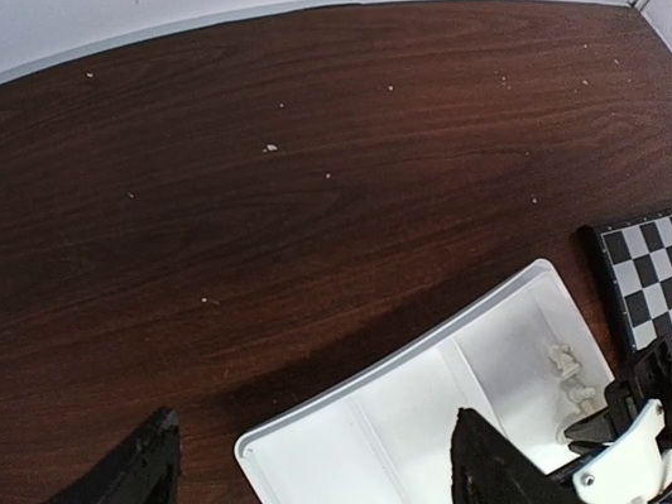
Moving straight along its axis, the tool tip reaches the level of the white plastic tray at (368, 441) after 11.7 centimeters.
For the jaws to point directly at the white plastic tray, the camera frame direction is down.
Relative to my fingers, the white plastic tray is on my right.
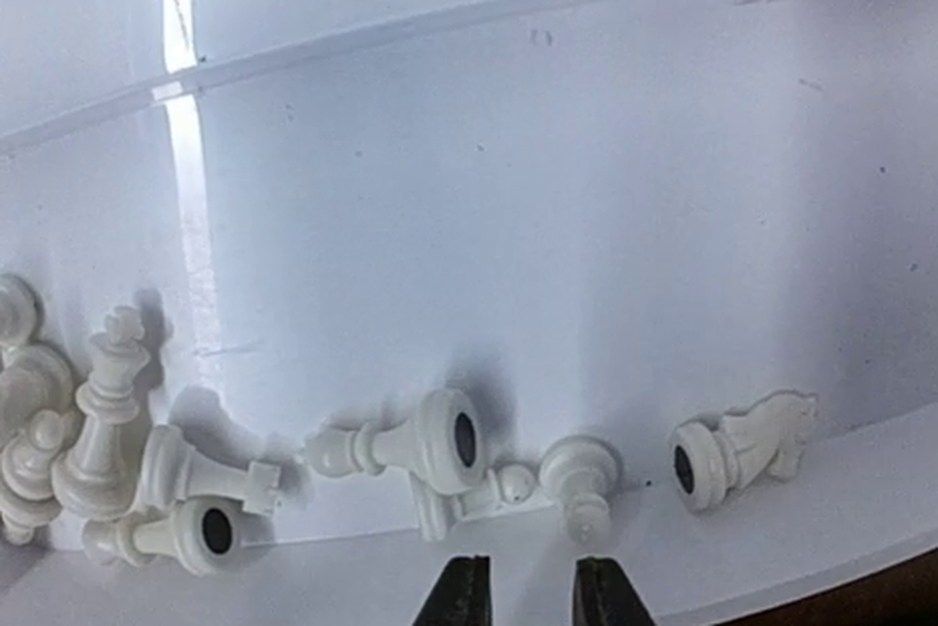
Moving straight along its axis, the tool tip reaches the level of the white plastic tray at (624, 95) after 5.4 centimeters.
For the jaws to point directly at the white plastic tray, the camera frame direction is up.
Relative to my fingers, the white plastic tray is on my right.
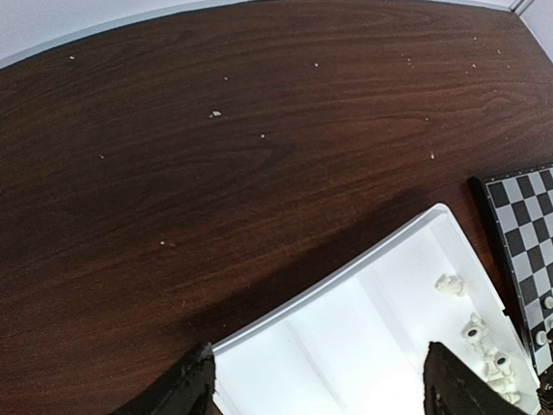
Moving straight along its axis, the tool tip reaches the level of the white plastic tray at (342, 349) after 12.5 centimeters.
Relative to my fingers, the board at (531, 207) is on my right.
